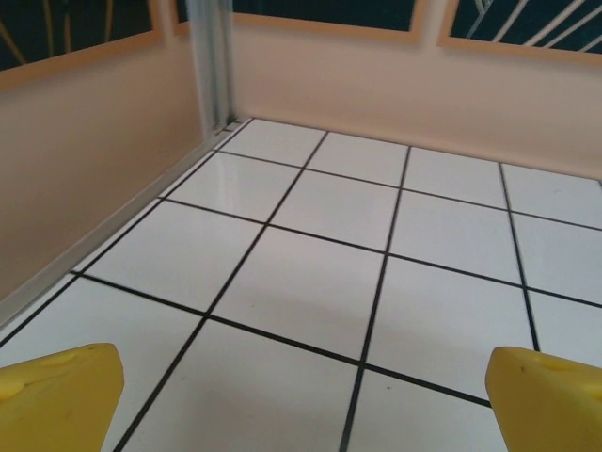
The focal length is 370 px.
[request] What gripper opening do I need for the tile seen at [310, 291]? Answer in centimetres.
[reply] approximately 9 centimetres
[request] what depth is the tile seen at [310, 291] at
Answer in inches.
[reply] approximately 10 inches
